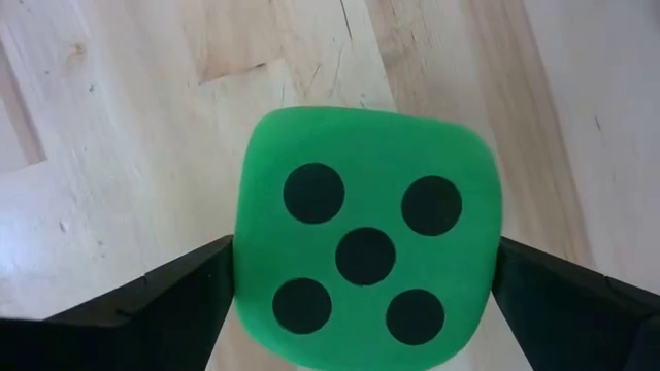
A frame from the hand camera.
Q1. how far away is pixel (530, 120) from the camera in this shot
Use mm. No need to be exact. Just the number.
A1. 166

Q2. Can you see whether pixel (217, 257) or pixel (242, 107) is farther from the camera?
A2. pixel (242, 107)

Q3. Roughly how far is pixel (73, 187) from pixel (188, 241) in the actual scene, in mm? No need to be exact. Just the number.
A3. 64

